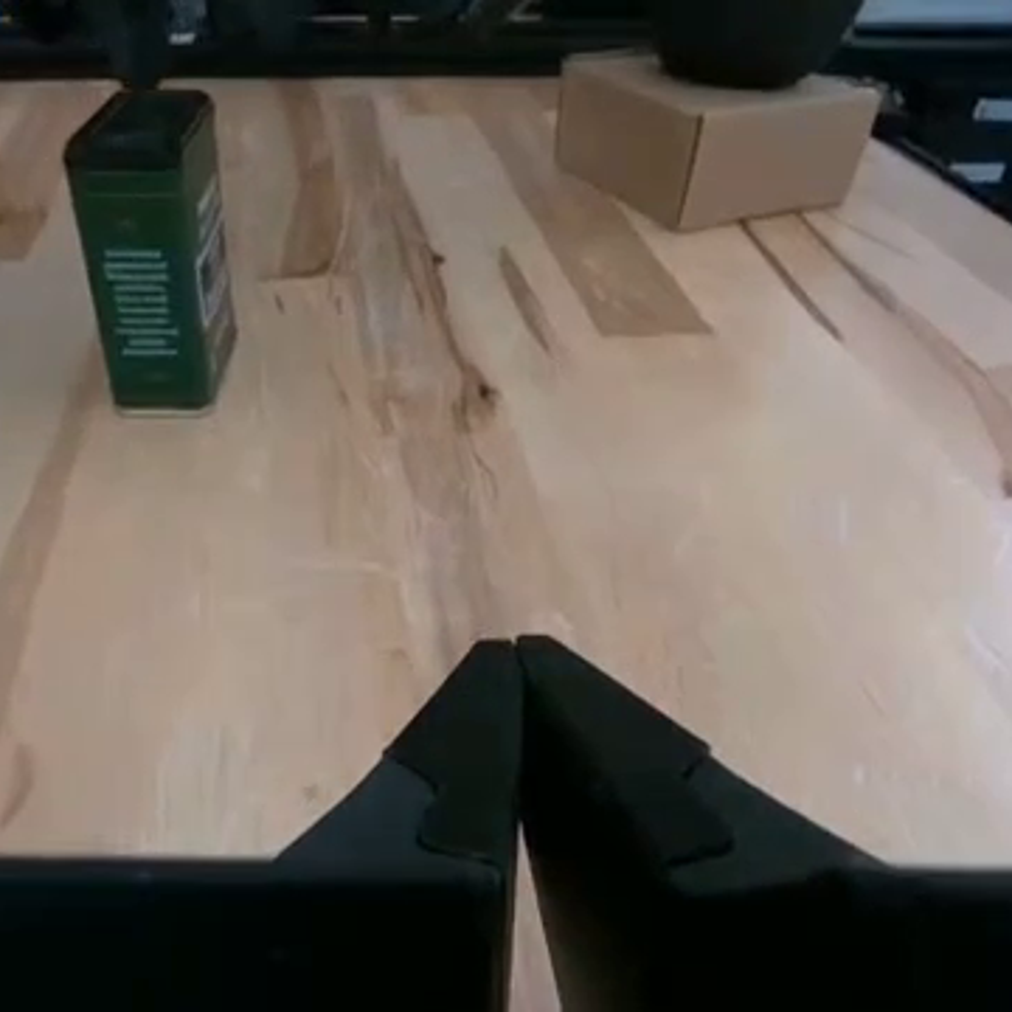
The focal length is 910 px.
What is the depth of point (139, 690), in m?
0.204
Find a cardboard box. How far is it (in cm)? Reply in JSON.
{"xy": [718, 156], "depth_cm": 38.5}
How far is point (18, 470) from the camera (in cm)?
26.8
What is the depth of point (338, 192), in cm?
43.9
